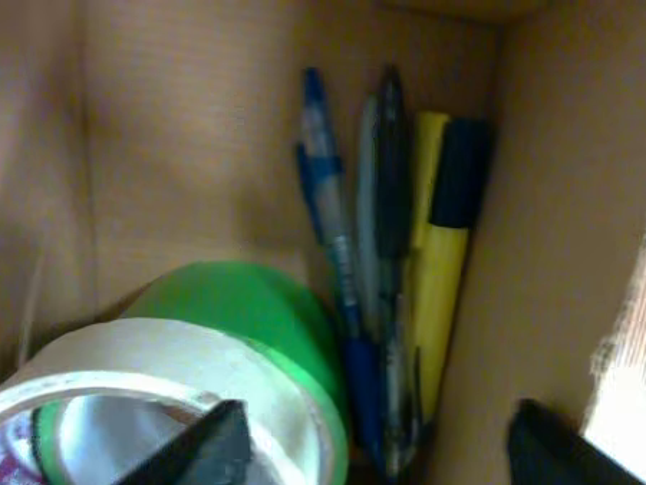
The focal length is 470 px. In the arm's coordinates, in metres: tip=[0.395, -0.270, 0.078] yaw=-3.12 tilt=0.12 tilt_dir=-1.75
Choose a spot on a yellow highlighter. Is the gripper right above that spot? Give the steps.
Yellow highlighter: pixel (441, 259)
Going straight down, the gripper lands at: (380, 296)
Gap right in the picture ~ 0.019 m
Gap up in the picture ~ 0.015 m
Picture right, in the arm's axes = (cos(yaw), sin(yaw)) = (cos(-3.12), sin(-3.12)) = (-1.000, -0.022)
Picture up, in the arm's axes = (-sin(yaw), cos(yaw)) = (0.022, -1.000)
Move = gap right * picture right + gap up * picture up = 0.019 * (-1.000, -0.022) + 0.015 * (0.022, -1.000) = (-0.019, -0.015) m
Goal = tip + move = (0.395, -0.270) + (-0.019, -0.015) = (0.376, -0.285) m
Distance to move = sqrt((-0.019)**2 + (-0.015)**2) = 0.024 m
Lined up (within 0.02 m)? 0.024 >= 0.02, so no
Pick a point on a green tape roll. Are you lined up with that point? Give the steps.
Green tape roll: pixel (250, 309)
Going straight down, the gripper lands at: (380, 296)
Gap right in the picture ~ -0.039 m
Gap up in the picture ~ 0.003 m
Picture right, in the arm's axes = (cos(yaw), sin(yaw)) = (cos(-3.12), sin(-3.12)) = (-1.000, -0.022)
Picture up, in the arm's axes = (-sin(yaw), cos(yaw)) = (0.022, -1.000)
Move = gap right * picture right + gap up * picture up = -0.039 * (-1.000, -0.022) + 0.003 * (0.022, -1.000) = (0.039, -0.002) m
Goal = tip + move = (0.395, -0.270) + (0.039, -0.002) = (0.434, -0.272) m
Distance to move = sqrt(0.039**2 + (-0.002)**2) = 0.039 m
Lined up (within 0.02 m)? 0.039 >= 0.02, so no
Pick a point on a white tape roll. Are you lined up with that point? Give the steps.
White tape roll: pixel (114, 388)
Going straight down, the gripper lands at: (380, 296)
Gap right in the picture ~ -0.057 m
Gap up in the picture ~ 0.004 m
Picture right, in the arm's axes = (cos(yaw), sin(yaw)) = (cos(-3.12), sin(-3.12)) = (-1.000, -0.022)
Picture up, in the arm's axes = (-sin(yaw), cos(yaw)) = (0.022, -1.000)
Move = gap right * picture right + gap up * picture up = -0.057 * (-1.000, -0.022) + 0.004 * (0.022, -1.000) = (0.057, -0.003) m
Goal = tip + move = (0.395, -0.270) + (0.057, -0.003) = (0.452, -0.273) m
Distance to move = sqrt(0.057**2 + (-0.003)**2) = 0.057 m
Lined up (within 0.02 m)? 0.057 >= 0.02, so no
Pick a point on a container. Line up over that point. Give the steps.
Container: pixel (185, 158)
Going straight down, the gripper lands at: (380, 296)
Gap right in the picture ~ -0.067 m
Gap up in the picture ~ 0.042 m
Picture right, in the arm's axes = (cos(yaw), sin(yaw)) = (cos(-3.12), sin(-3.12)) = (-1.000, -0.022)
Picture up, in the arm's axes = (-sin(yaw), cos(yaw)) = (0.022, -1.000)
Move = gap right * picture right + gap up * picture up = -0.067 * (-1.000, -0.022) + 0.042 * (0.022, -1.000) = (0.068, -0.041) m
Goal = tip + move = (0.395, -0.270) + (0.068, -0.041) = (0.463, -0.311) m
Distance to move = sqrt(0.068**2 + (-0.041)**2) = 0.079 m
Lined up before moving (within 0.02 m)? 0.079 >= 0.02, so no
